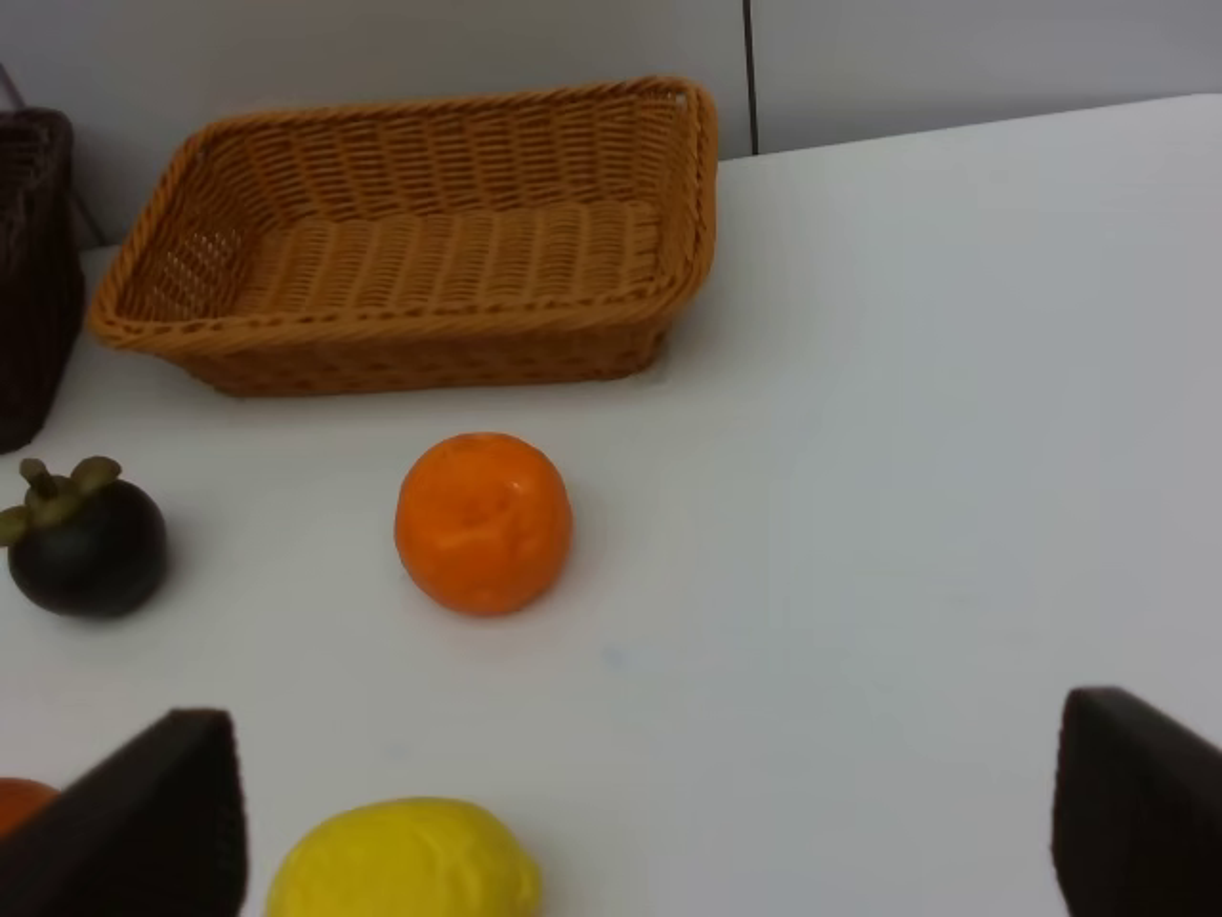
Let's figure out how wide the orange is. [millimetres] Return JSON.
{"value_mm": 69}
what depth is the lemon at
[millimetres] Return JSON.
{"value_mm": 345}
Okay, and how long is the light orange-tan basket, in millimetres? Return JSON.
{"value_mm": 286}
